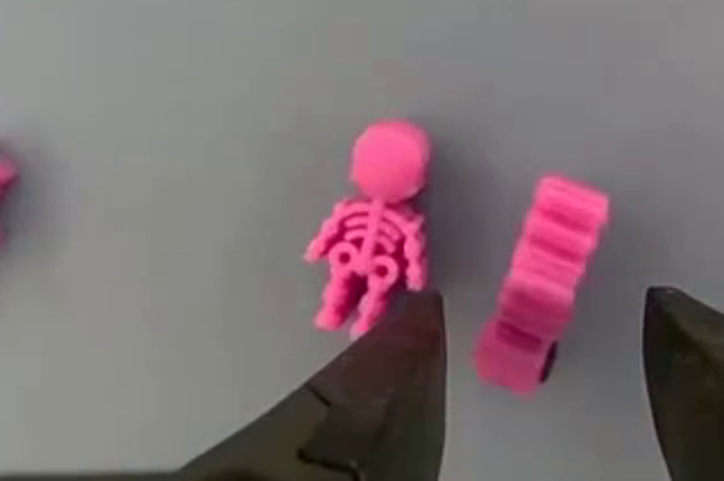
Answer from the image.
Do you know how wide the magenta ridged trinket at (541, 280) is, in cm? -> 1.0 cm, roughly.
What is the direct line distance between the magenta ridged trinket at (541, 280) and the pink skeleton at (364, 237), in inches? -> 1.1 in
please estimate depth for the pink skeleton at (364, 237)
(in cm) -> Looks like 11.5 cm.
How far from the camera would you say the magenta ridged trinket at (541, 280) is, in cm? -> Looks like 10.7 cm.
